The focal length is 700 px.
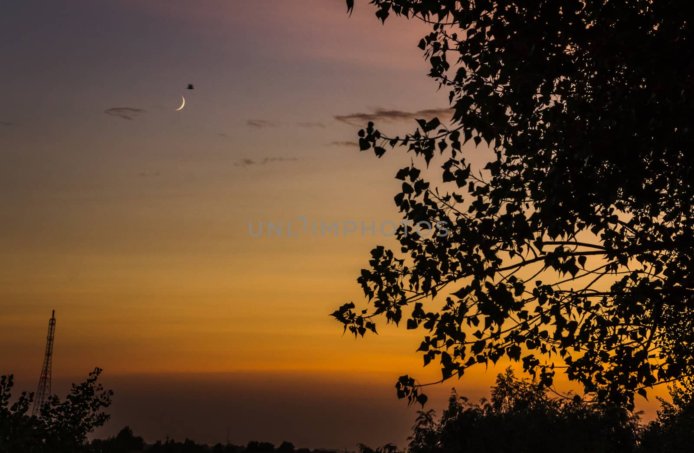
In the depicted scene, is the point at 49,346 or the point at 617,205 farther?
the point at 49,346

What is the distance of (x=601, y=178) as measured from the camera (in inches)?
341

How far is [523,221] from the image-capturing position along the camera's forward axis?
8.87 m

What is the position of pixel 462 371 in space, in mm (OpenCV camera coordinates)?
(1574, 1975, 9492)

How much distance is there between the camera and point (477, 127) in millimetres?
9297

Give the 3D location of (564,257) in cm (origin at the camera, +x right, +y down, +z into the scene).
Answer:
(281, 39, 898)

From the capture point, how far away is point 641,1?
850 centimetres

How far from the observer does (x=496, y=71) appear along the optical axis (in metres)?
9.84

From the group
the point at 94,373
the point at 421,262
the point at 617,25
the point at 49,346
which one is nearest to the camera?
the point at 617,25

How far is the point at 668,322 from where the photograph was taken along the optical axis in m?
11.4

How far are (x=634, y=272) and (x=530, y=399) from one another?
16.0ft

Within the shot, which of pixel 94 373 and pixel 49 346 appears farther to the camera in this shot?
pixel 49 346

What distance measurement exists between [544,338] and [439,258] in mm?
1988

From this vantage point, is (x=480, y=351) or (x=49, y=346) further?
(x=49, y=346)

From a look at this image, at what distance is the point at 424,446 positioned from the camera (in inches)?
1399

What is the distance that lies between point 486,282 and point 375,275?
1.91 meters

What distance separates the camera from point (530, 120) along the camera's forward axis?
10.8 metres

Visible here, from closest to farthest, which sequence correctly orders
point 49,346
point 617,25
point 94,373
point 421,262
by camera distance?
point 617,25 → point 421,262 → point 94,373 → point 49,346

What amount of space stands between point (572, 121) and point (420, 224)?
257cm

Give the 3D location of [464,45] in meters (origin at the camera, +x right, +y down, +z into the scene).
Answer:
(1.76, -2.70, 10.41)

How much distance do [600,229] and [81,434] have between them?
31.0 m

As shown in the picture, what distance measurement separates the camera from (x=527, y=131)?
10.3 metres

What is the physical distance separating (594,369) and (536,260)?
237cm
